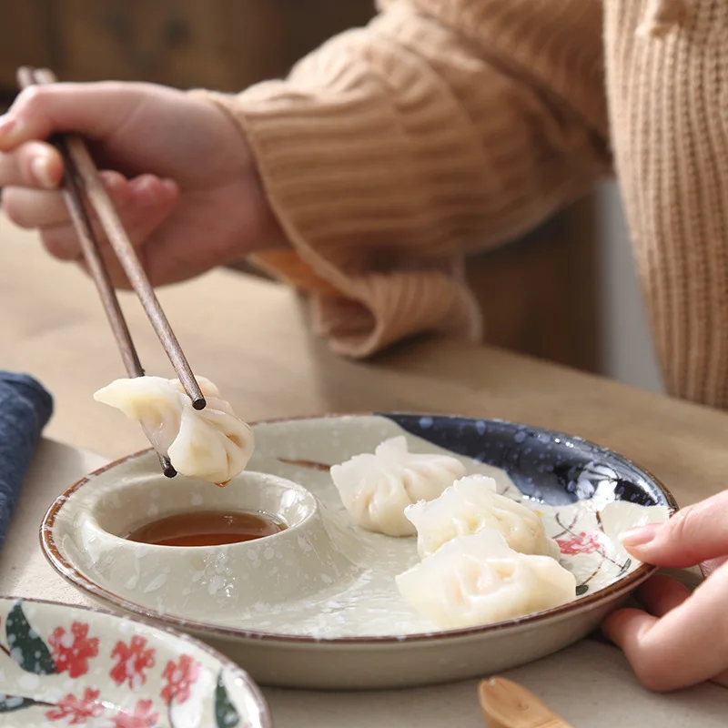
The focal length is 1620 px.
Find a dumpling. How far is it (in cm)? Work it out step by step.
Location: (484, 581)
Edge pixels: (397, 585), (575, 580)
Size in pixels = √((575 - 397)² + (585 - 580)²) = 178 px
Real size ≈ 5.9 cm
Distance = focal length · real size / size in pixels = 1620 · 5.9 / 178 = 53.7 cm
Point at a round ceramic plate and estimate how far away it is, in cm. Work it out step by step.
Location: (346, 564)
Edge pixels: (55, 564), (669, 514)
Size in pixels = √((669 - 55)² + (564 - 514)²) = 616 px
Real size ≈ 21.6 cm
Distance = focal length · real size / size in pixels = 1620 · 21.6 / 616 = 56.8 cm
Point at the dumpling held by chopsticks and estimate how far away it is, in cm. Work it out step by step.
Location: (185, 426)
Edge pixels: (112, 382), (247, 462)
Size in pixels = √((247 - 112)² + (462 - 382)²) = 157 px
Real size ≈ 5.7 cm
Distance = focal length · real size / size in pixels = 1620 · 5.7 / 157 = 58.8 cm
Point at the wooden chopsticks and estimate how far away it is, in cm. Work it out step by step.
Location: (123, 249)
Edge pixels: (28, 67), (174, 475)
Size in pixels = √((174 - 28)² + (475 - 67)²) = 433 px
Real size ≈ 19.3 cm
Distance = focal length · real size / size in pixels = 1620 · 19.3 / 433 = 72.2 cm
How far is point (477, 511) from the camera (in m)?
0.58
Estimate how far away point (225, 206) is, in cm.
90.4
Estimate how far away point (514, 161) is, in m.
0.98
